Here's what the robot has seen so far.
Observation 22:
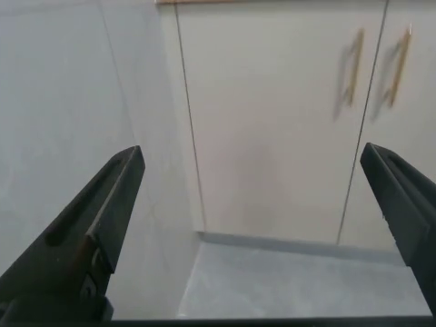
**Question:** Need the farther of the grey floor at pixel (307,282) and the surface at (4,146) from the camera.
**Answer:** the grey floor at pixel (307,282)

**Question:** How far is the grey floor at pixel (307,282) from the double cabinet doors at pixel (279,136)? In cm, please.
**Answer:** 48.3cm

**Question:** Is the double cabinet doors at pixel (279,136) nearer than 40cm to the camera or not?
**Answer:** no

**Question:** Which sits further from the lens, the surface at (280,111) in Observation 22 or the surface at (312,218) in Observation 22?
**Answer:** the surface at (312,218) in Observation 22

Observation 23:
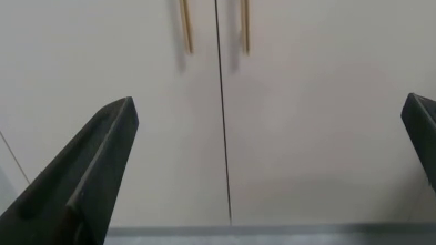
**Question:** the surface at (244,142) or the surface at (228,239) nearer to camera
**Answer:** the surface at (244,142)

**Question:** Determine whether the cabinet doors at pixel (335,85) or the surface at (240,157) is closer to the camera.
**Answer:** the cabinet doors at pixel (335,85)

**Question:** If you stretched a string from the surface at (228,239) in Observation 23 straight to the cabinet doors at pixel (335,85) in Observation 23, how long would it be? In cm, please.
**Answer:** 51.7cm

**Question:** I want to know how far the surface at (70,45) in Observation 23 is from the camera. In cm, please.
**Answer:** 55.1cm

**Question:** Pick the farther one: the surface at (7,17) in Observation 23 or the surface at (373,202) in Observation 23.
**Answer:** the surface at (373,202) in Observation 23

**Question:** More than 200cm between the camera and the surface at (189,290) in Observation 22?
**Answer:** no

